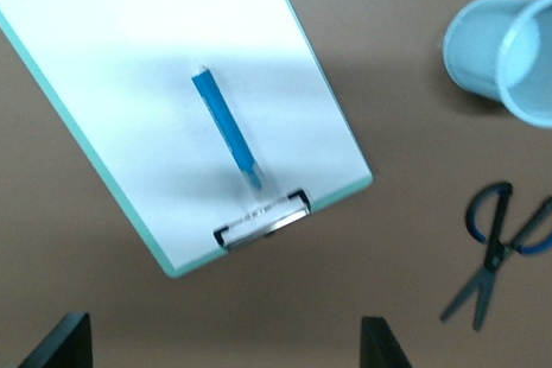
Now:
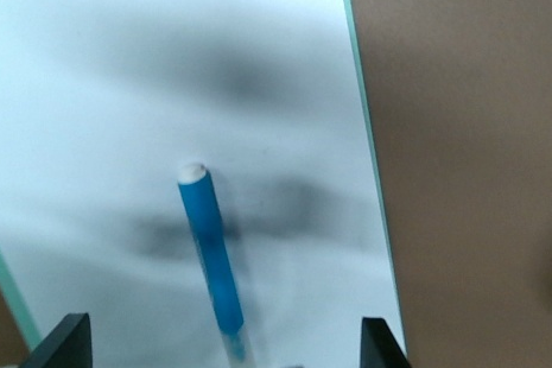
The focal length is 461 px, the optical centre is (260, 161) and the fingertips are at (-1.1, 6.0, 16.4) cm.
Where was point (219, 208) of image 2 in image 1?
[219, 89]
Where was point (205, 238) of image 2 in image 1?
[216, 108]
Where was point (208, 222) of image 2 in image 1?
[215, 98]
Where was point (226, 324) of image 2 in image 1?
[243, 164]
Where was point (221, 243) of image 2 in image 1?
[227, 111]
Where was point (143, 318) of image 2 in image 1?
[193, 177]
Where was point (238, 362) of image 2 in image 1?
[257, 190]
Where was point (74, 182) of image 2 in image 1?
[131, 94]
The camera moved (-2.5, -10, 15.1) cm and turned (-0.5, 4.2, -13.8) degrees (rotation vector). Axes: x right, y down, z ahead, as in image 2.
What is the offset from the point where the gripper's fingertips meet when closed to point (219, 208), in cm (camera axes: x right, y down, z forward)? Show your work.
In image 1: (219, 89)
Lens distortion: small
Without the rotation = (219, 89) rotated by (0.5, -4.2, 13.8) degrees = (204, 72)
Shift in y = 72 - 208 = -136 px
Pixels from centre = 72 - 161 = -89 px
Depth = (focal length * move down - pixels from centre * move ahead) / shift = (461 * (-10) - (-89) * 15.1) / (-136) = (-4610 - (-1343.9)) / (-136) = -3266.1 / (-136) = 24.0 cm
Right of the camera = (x - centre x) * depth / focal length = (219 - 260) * 24.0 / 461 = -2.1 cm
Down from the camera = (y - centre y) * depth / focal length = (208 - 161) * 24.0 / 461 = 2.4 cm
From the fingertips = (right, down, depth) - fingertips = (-2.1, 2.4, 24.0) - (-1.1, 6.0, 16.4) = (-1.0, -3.6, 7.6) cm
Is that point where the fingertips would close? no
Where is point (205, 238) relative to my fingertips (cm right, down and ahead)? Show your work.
In image 1: (216, 108)
Lens distortion: small
Without the rotation = (216, 108) rotated by (0.5, -4.2, 13.8) degrees = (196, 90)
Shift in y = 90 - 238 = -148 px
Pixels from centre = 90 - 161 = -71 px
Depth = (focal length * move down - pixels from centre * move ahead) / shift = (461 * (-10) - (-71) * 15.1) / (-148) = (-4610 - (-1072.1)) / (-148) = -3537.9 / (-148) = 23.9 cm
Right of the camera = (x - centre x) * depth / focal length = (205 - 260) * 23.9 / 461 = -2.9 cm
Down from the camera = (y - centre y) * depth / focal length = (238 - 161) * 23.9 / 461 = 4.0 cm
From the fingertips = (right, down, depth) - fingertips = (-2.9, 4.0, 23.9) - (-1.1, 6.0, 16.4) = (-1.8, -2.0, 7.5) cm
Is that point where the fingertips would close? no
